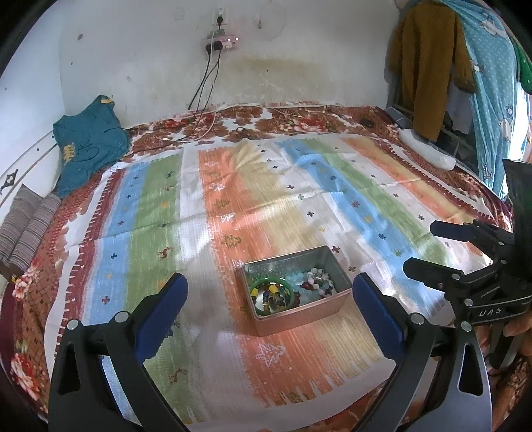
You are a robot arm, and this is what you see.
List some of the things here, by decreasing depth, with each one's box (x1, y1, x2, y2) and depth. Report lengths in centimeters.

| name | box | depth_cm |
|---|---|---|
| white pillow | [399, 129, 456, 171] | 74.7 |
| rectangular metal tray | [240, 246, 352, 336] | 33.0 |

